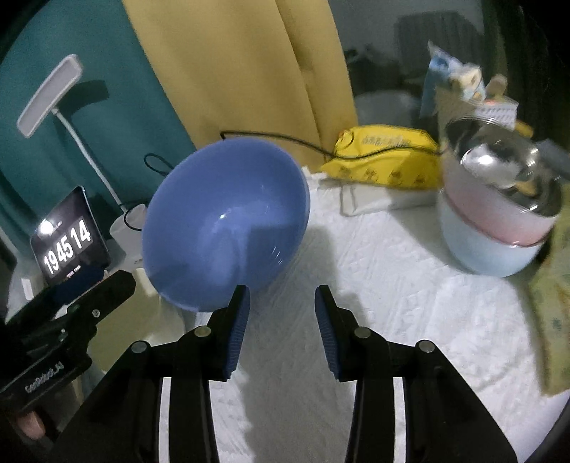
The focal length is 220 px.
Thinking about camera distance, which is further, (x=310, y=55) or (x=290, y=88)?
(x=290, y=88)

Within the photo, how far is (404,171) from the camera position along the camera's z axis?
0.200 meters

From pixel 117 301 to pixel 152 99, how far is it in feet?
0.954

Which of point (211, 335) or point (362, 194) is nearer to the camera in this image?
point (211, 335)

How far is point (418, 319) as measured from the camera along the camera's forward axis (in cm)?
14.0

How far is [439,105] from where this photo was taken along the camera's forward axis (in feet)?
0.652

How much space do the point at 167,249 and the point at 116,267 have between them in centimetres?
24.1

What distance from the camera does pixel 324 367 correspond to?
142mm

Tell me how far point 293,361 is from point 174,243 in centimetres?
16.1

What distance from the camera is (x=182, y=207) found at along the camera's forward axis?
0.712 ft

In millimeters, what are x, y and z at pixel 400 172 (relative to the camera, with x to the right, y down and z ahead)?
(127, -64, 204)

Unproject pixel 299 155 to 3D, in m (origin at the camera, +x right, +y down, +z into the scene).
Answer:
(0.024, -0.109, 0.295)

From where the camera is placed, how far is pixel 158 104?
0.812ft

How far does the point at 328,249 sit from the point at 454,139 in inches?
6.31

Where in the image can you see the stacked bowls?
(499,228)

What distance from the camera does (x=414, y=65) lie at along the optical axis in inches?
14.19

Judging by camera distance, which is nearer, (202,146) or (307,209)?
(307,209)

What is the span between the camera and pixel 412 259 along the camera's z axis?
17.9cm
